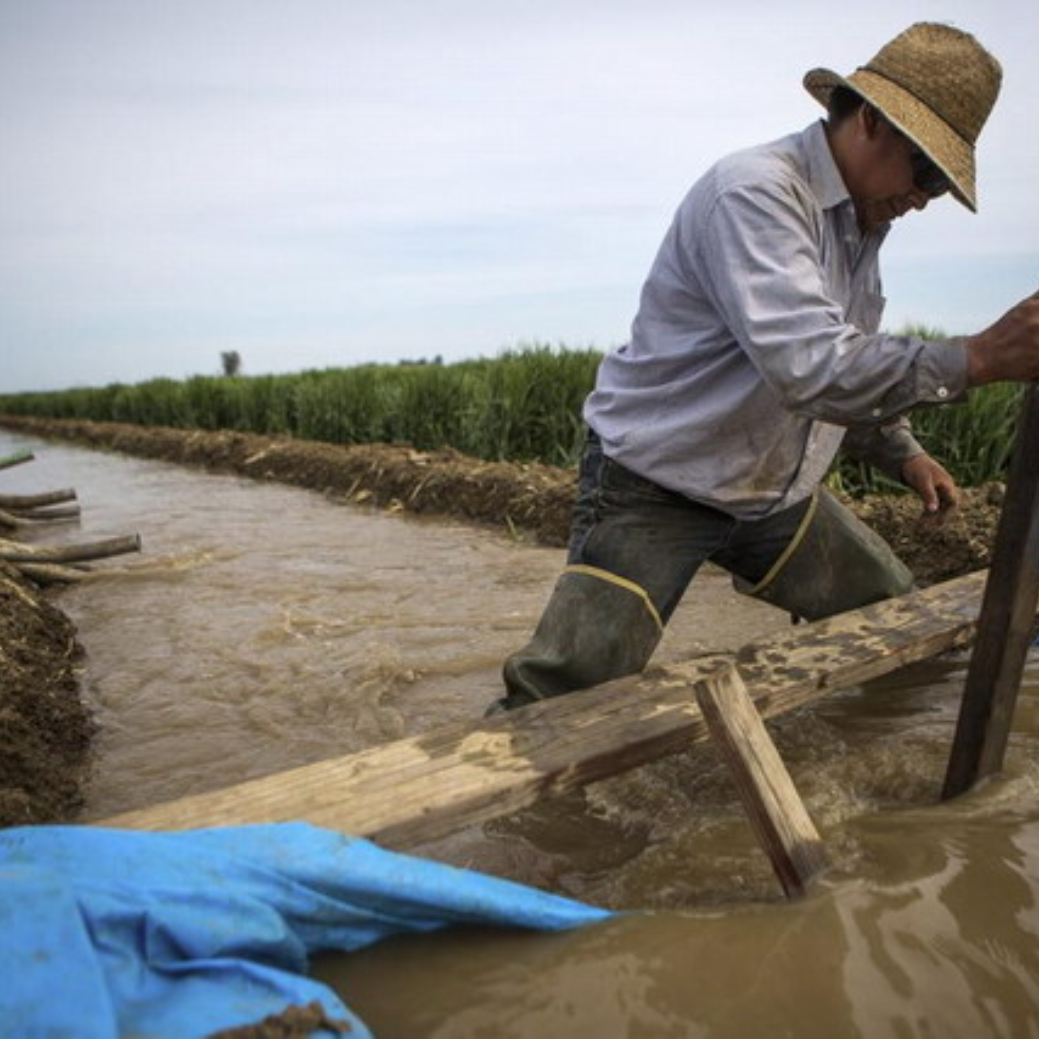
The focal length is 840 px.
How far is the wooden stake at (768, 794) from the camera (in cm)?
127.5
